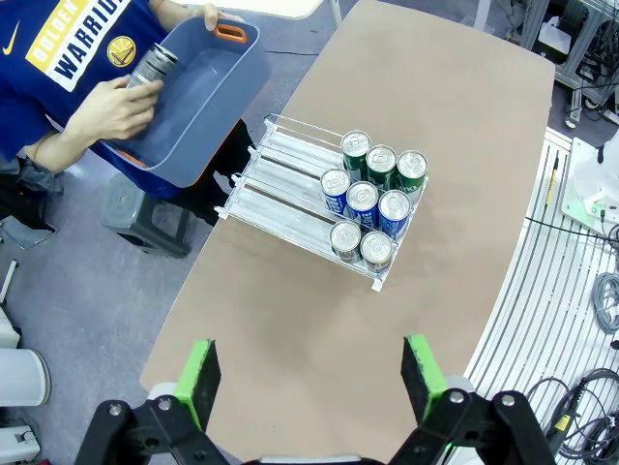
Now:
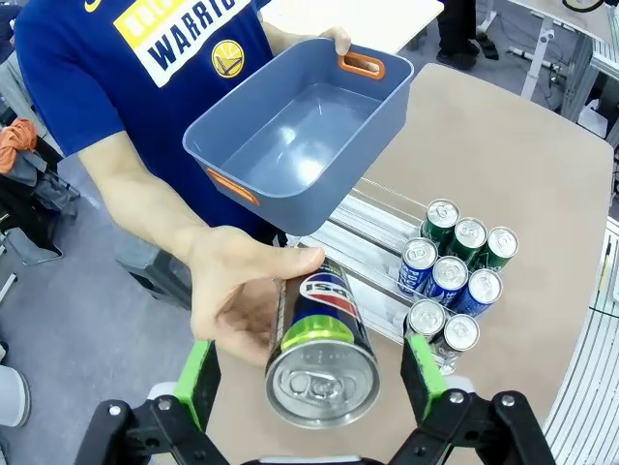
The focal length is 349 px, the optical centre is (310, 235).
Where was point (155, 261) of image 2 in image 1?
[138, 218]
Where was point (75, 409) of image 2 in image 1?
[90, 373]
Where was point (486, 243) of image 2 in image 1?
[395, 167]
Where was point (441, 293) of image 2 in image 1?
[357, 214]
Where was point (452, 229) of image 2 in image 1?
[364, 157]
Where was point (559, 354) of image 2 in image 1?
[493, 265]
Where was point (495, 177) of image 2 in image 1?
[423, 103]
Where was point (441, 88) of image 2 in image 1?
[371, 23]
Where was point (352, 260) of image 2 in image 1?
[288, 192]
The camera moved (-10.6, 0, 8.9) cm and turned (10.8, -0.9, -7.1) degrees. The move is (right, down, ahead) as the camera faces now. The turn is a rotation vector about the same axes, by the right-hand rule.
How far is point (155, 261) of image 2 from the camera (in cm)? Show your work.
In image 1: (138, 218)
Lens distortion: too large to triangulate
Depth by eye ≈ 129.5 cm
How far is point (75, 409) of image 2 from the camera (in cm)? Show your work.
In image 1: (90, 373)
Lens distortion: too large to triangulate
Depth by eye ≈ 140.4 cm
